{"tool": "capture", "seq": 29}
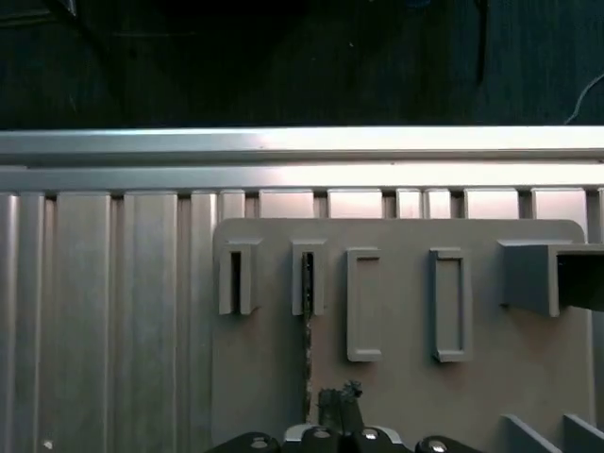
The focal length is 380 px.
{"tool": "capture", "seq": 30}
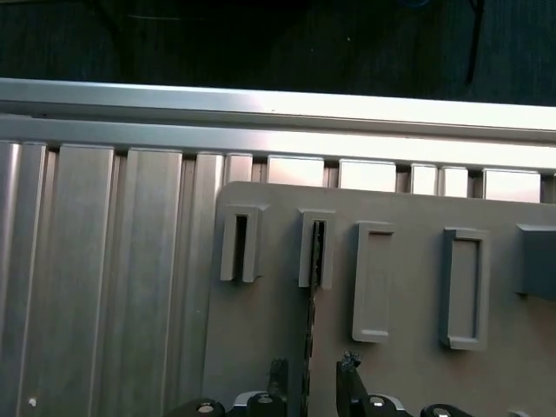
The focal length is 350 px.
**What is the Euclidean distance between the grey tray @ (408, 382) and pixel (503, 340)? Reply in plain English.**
The distance of the grey tray @ (408, 382) from pixel (503, 340) is about 55 millimeters.

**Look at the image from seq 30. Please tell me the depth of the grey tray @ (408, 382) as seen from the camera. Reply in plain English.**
Measured from the camera, the grey tray @ (408, 382) is 180 millimeters away.

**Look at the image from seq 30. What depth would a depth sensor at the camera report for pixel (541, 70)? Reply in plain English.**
The camera is separated from pixel (541, 70) by 1024 millimeters.

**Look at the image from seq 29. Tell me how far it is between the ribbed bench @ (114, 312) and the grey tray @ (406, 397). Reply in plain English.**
The grey tray @ (406, 397) lies at a distance from the ribbed bench @ (114, 312) of about 171 millimeters.

